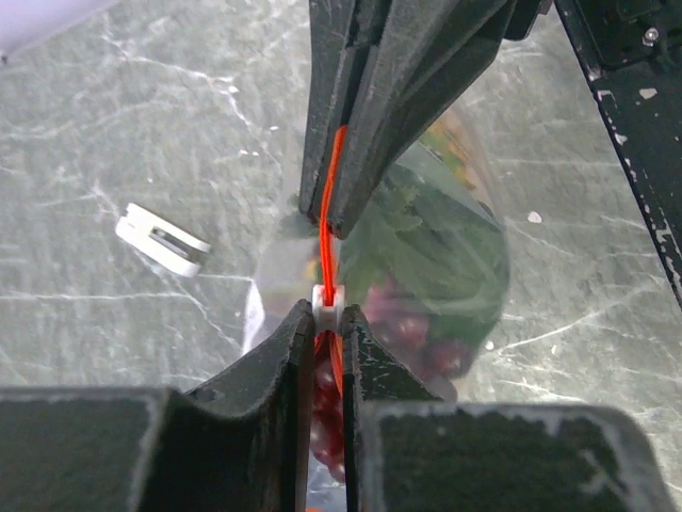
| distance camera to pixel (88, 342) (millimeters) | 486 |
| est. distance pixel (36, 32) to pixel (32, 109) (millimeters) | 134 |
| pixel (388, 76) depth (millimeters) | 103 |
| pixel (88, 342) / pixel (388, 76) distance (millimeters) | 490 |
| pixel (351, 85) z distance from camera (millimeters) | 108 |
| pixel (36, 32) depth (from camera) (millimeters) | 650 |
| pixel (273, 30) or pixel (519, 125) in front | pixel (519, 125) |
